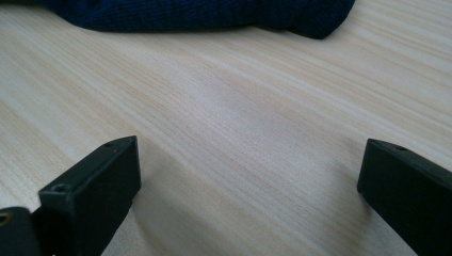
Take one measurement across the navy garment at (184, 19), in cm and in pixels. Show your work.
Physical span ≈ 16.7 cm
Opposite edges: (66, 19), (343, 19)
Span in pixels = 343 − 66 = 277 px
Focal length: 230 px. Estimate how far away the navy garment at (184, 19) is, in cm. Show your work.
Depth = focal length × physical span / span in pixels = 230 × 16.7 / 277 = 13.9 cm
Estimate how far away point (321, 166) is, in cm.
10.3
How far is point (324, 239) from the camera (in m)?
0.090
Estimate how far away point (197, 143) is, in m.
0.108
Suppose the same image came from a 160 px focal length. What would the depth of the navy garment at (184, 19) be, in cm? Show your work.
Depth = focal length × physical span / span in pixels = 160 × 16.7 / 277 = 9.6 cm
